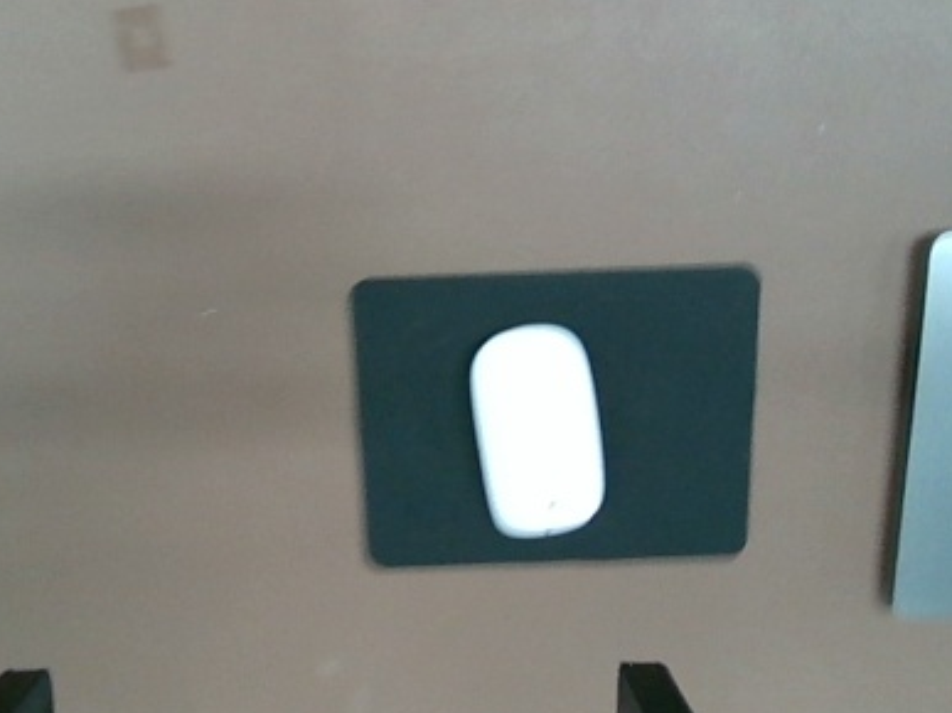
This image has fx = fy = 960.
**check: width of the mat at (692, 436) < 30 centimetres? Write 1 for yes and 0 for no.**
1

**At which pixel can you see a mouse, and how far away, in cm?**
(539, 431), 49.4 centimetres

